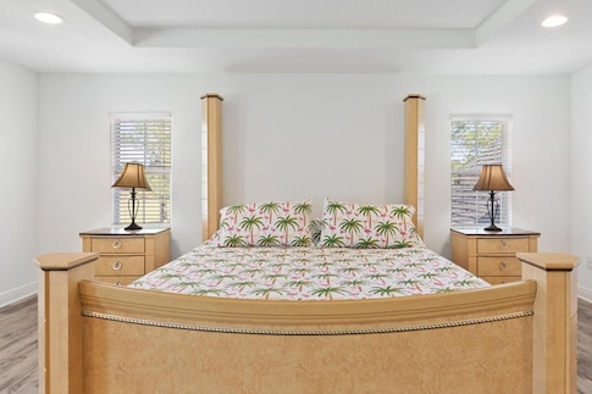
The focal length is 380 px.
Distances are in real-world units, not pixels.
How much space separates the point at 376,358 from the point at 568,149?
3.54 meters

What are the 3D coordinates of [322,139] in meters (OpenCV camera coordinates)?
(0.27, -0.58, 3.77)

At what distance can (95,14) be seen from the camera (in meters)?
2.61

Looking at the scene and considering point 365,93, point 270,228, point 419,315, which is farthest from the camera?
point 365,93

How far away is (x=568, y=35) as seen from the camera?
270 cm

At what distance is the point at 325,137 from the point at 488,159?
66.8 inches

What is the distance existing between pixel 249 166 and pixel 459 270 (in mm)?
2232

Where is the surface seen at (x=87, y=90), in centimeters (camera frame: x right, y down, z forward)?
(-210, -108, 390)

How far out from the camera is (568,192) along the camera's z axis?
146 inches

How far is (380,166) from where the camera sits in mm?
3745

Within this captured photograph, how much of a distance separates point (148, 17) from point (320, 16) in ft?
4.32

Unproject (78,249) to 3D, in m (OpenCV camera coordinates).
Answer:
(-2.17, 0.52, 3.97)

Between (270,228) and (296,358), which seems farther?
(270,228)

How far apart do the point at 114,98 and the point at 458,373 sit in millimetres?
3853

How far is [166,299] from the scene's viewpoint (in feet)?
4.66

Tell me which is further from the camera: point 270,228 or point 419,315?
point 270,228

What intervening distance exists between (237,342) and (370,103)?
2905 millimetres

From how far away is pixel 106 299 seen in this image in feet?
4.71

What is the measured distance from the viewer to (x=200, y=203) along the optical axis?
3878mm

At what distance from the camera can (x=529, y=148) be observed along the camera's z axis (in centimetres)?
370

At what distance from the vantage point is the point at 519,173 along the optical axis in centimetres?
373

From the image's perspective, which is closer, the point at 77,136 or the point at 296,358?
the point at 296,358

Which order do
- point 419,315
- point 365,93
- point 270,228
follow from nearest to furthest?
1. point 419,315
2. point 270,228
3. point 365,93
